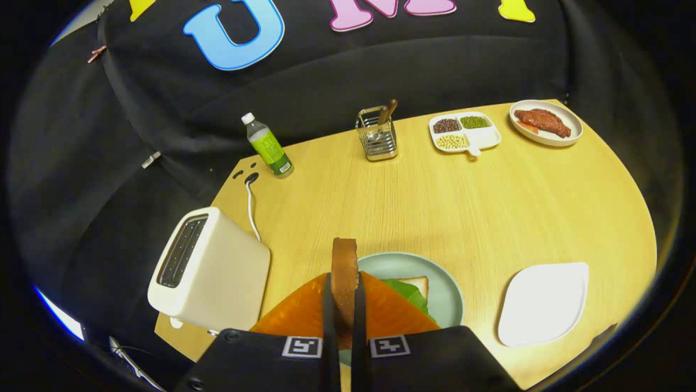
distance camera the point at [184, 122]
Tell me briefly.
The point at [184, 122] sits about 28.4 in away.
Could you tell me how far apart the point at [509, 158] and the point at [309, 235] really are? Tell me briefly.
About 17.1 in apart.
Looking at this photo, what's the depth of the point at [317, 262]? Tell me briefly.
About 14.9 in from the camera.
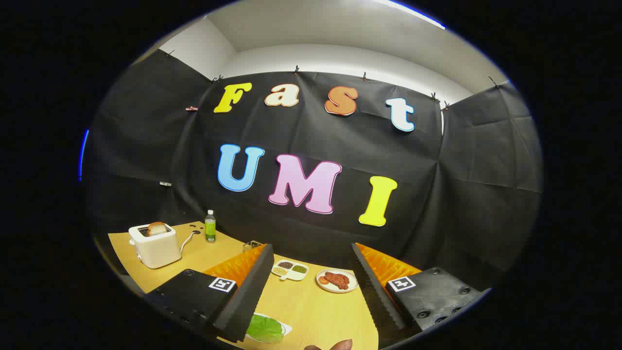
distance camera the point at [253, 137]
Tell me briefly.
The point at [253, 137] sits about 34.2 in away.
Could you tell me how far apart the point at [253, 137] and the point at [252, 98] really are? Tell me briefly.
About 14.0 in apart.
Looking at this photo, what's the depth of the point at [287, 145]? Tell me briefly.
About 32.9 in from the camera.
